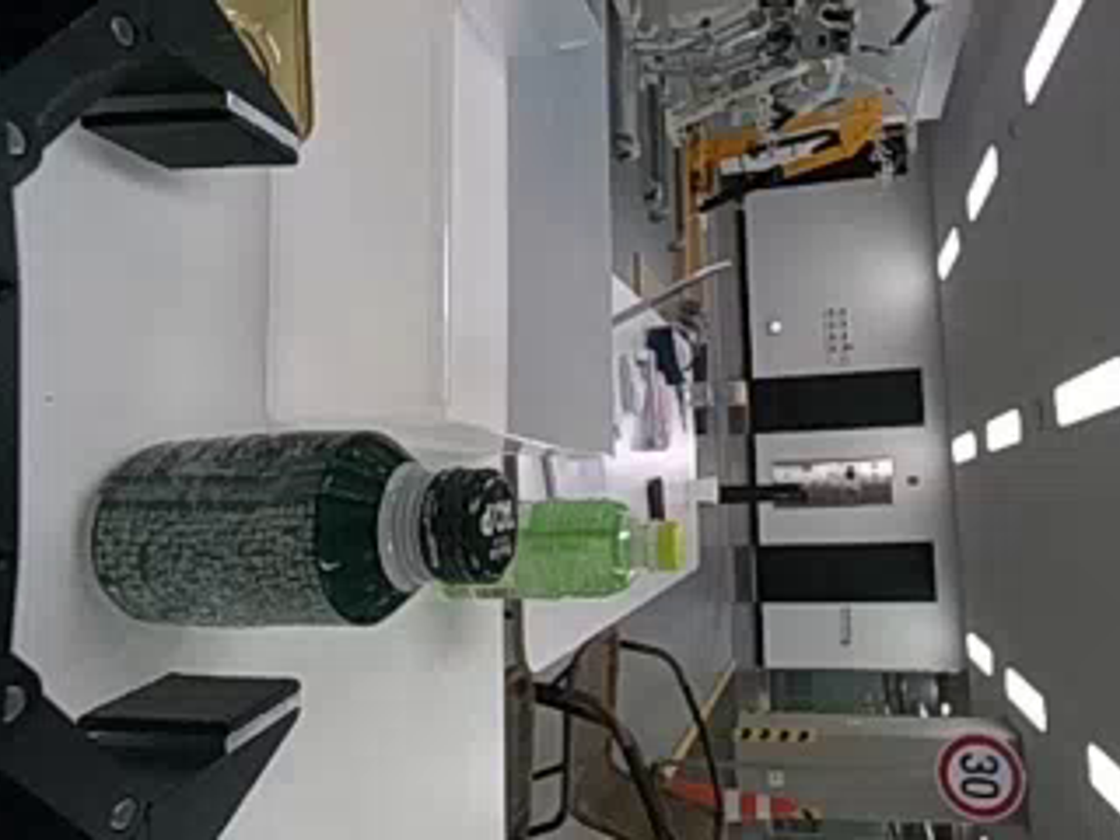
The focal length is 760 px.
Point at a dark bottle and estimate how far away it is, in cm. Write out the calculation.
Pixel: (271, 530)
Edges: (92, 530), (512, 530)
Size in pixels = 512 - 92 = 420 px
Real size: about 13.4 cm
Distance from the camera = focal length * real size / size in pixels = 760 * 13.4 / 420 = 24.2 cm
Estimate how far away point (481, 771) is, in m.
0.513
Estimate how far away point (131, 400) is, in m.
0.264
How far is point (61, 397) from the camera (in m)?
0.238
